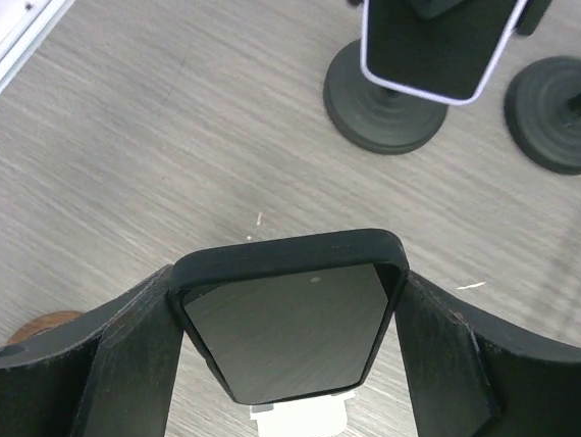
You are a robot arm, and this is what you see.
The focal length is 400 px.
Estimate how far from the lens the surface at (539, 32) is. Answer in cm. Roughly 38.7 centimeters.
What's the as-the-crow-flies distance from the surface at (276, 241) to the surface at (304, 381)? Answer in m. Roughly 0.113 meters.
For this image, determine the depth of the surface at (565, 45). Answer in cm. I'd say 38.5 centimeters.
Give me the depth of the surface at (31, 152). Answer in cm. It's 33.2 centimeters away.
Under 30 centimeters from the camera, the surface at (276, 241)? yep
